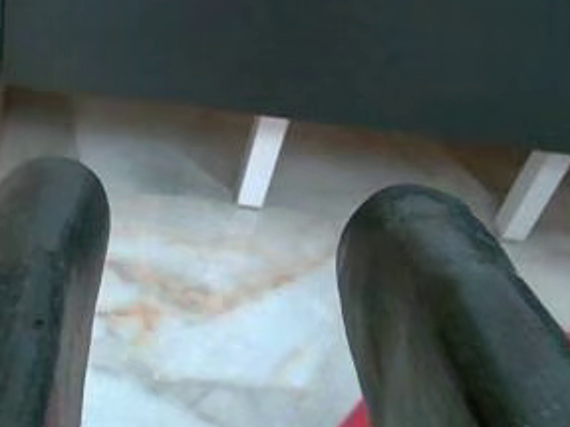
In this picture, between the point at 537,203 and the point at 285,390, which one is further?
the point at 537,203

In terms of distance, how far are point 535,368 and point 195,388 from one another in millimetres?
862

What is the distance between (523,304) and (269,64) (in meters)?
0.833

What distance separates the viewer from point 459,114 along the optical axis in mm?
979

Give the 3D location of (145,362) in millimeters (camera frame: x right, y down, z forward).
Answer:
(-160, 170, 908)

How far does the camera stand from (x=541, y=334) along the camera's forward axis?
7.4 cm

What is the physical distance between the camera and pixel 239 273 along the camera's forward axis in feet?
3.464

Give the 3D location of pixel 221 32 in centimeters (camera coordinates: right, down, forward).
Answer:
(-7.0, -19.5, 85.7)

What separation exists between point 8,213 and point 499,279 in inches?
2.01

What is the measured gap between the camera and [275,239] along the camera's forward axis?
112.4cm

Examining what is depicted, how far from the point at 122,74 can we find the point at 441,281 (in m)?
0.828

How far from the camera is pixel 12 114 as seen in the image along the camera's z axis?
1.169m

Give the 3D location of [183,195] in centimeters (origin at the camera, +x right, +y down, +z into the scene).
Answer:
(-14.8, -2.6, 114.1)

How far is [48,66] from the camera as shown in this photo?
2.779 ft

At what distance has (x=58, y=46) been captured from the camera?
83.4cm

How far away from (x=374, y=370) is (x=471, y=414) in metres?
0.029

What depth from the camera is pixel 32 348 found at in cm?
6.3

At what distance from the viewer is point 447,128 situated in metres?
0.990
